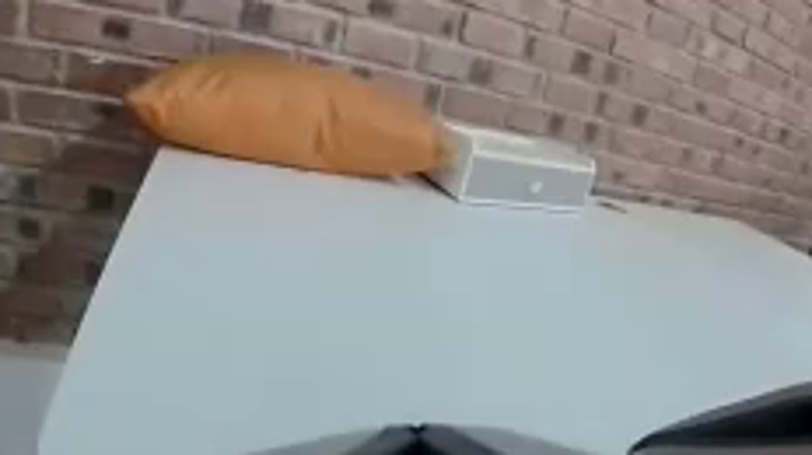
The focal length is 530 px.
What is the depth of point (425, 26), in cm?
79.1
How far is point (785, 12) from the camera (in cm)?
110.1
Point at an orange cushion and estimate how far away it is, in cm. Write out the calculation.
Position in the image: (239, 103)
Edges: (143, 87), (443, 137)
Apparent size = sqrt((443 - 143)**2 + (137 - 87)**2) = 304 px
Physical size ~ 34.8 cm
Distance = focal length * physical size / apparent size = 530 * 34.8 / 304 = 60.7 cm
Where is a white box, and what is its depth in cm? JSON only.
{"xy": [488, 166], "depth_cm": 69.4}
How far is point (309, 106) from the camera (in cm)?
59.6
